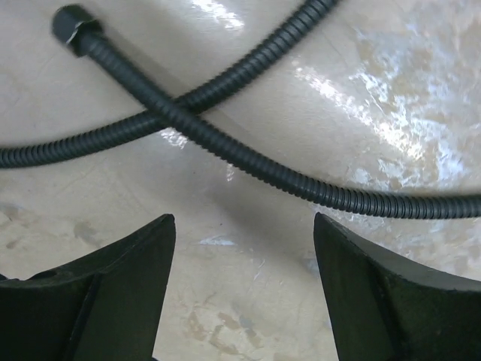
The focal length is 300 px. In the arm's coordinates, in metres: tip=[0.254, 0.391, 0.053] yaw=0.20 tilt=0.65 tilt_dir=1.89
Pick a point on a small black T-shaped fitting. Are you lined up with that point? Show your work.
Small black T-shaped fitting: pixel (72, 22)
Where the gripper would land if lowered vertically: (250, 199)
Error right in the image ≈ -0.088 m
Error up in the image ≈ 0.098 m
Image right, in the arm's axes = (cos(yaw), sin(yaw)) = (cos(0.20), sin(0.20)) = (0.980, 0.199)
Image up, in the arm's axes = (-sin(yaw), cos(yaw)) = (-0.199, 0.980)
Move = error right * image right + error up * image up = -0.088 * (0.980, 0.199) + 0.098 * (-0.199, 0.980) = (-0.106, 0.079) m
Target = tip + move = (0.254, 0.391) + (-0.106, 0.079) = (0.148, 0.470) m
Distance to move = sqrt((-0.106)^2 + 0.079^2) = 0.132 m
Lined up (within 0.02 m)? 0.132 >= 0.02, so no
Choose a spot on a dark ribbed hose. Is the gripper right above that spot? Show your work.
Dark ribbed hose: pixel (228, 83)
Where the gripper would land if lowered vertically: (250, 199)
Error right in the image ≈ -0.012 m
Error up in the image ≈ 0.069 m
Image right, in the arm's axes = (cos(yaw), sin(yaw)) = (cos(0.20), sin(0.20)) = (0.980, 0.199)
Image up, in the arm's axes = (-sin(yaw), cos(yaw)) = (-0.199, 0.980)
Move = error right * image right + error up * image up = -0.012 * (0.980, 0.199) + 0.069 * (-0.199, 0.980) = (-0.025, 0.065) m
Target = tip + move = (0.254, 0.391) + (-0.025, 0.065) = (0.229, 0.456) m
Distance to move = sqrt((-0.025)^2 + 0.065^2) = 0.070 m
Lined up (within 0.02 m)? 0.070 >= 0.02, so no
